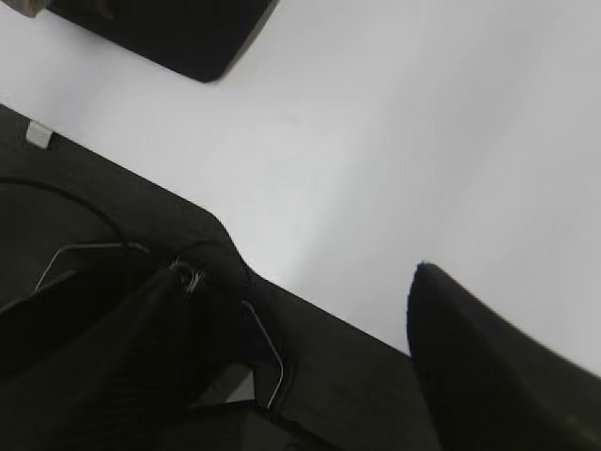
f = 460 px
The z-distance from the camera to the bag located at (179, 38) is 32.2cm.
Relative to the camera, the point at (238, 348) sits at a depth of 100.5cm.
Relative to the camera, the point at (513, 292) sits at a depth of 32.0cm.
